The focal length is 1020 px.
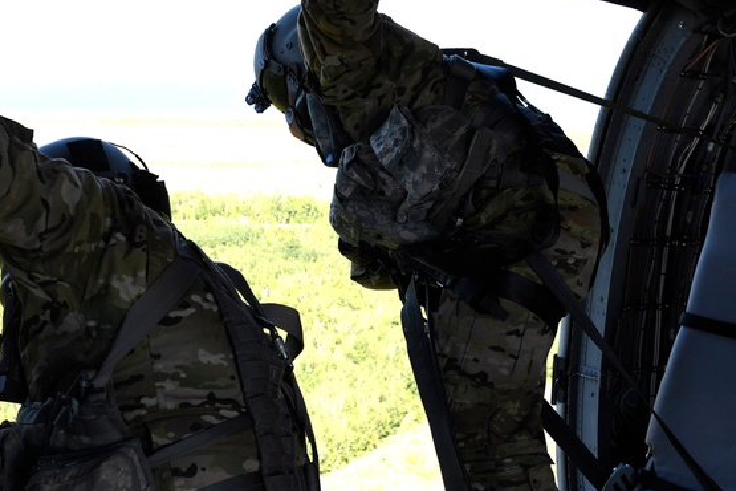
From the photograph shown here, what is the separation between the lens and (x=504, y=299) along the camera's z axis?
2.65 metres

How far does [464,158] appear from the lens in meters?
2.64

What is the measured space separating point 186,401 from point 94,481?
0.24 m

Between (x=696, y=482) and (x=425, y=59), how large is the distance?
1.41 meters

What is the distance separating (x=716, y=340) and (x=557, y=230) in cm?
69

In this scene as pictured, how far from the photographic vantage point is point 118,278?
1.73 m

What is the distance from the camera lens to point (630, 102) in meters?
3.72

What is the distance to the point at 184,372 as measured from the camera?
70.8 inches

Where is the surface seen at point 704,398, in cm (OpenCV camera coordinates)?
(97, 44, 298)

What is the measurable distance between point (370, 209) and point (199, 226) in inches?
81.9

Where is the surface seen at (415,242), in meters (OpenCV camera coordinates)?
(0.13, -0.01, 2.73)

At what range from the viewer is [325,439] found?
6482mm

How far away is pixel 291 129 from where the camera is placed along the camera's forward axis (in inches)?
122

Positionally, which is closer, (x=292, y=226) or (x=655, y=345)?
(x=655, y=345)

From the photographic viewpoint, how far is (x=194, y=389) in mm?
1805

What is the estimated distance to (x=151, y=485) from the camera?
1686 mm

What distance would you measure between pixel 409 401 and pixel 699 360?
164 inches

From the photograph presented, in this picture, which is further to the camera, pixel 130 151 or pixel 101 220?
pixel 130 151

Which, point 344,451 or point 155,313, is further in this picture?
point 344,451

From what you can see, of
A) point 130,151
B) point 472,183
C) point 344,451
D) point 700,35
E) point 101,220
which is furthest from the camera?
point 344,451

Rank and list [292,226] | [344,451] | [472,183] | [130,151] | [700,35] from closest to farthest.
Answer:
1. [130,151]
2. [472,183]
3. [700,35]
4. [292,226]
5. [344,451]

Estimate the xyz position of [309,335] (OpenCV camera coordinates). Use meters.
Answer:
(-0.36, 0.55, 6.23)

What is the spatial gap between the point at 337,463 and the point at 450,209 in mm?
4055
